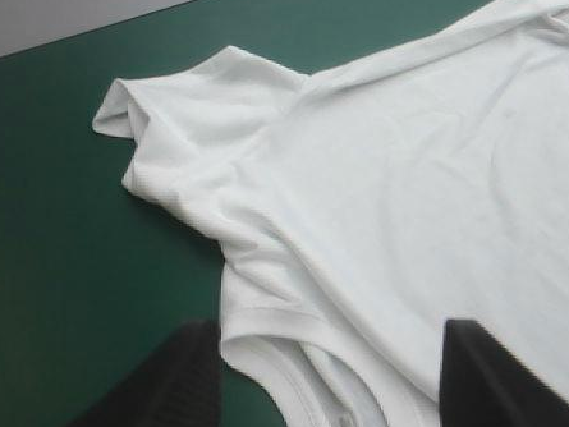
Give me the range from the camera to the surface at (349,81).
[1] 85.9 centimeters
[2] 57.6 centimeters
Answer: 2
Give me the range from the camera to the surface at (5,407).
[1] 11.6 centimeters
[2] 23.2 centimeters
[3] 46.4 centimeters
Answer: 3
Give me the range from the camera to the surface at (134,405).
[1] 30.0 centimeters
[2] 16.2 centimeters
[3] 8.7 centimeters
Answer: 3
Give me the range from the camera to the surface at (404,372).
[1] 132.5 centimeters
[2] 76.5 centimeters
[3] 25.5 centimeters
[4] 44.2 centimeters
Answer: 4
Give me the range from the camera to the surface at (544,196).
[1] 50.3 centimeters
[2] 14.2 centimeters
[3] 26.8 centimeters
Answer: 1
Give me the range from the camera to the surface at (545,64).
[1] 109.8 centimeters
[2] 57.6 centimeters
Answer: 2
